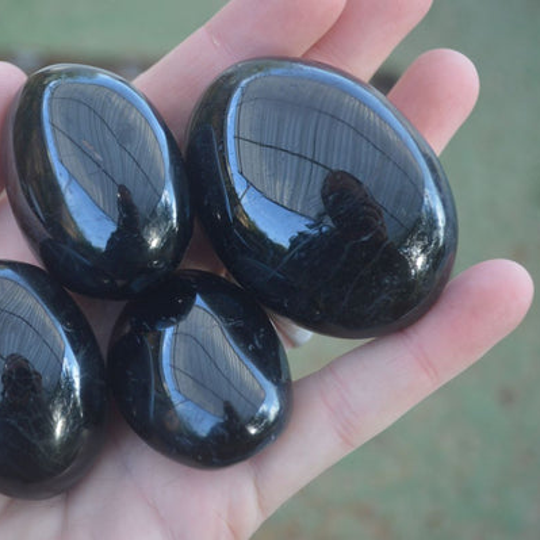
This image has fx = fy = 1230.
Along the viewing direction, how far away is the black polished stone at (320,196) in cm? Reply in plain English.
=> Seen from the camera, the black polished stone at (320,196) lies at a depth of 25.8 centimeters.
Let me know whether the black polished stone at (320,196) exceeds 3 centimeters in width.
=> Yes.
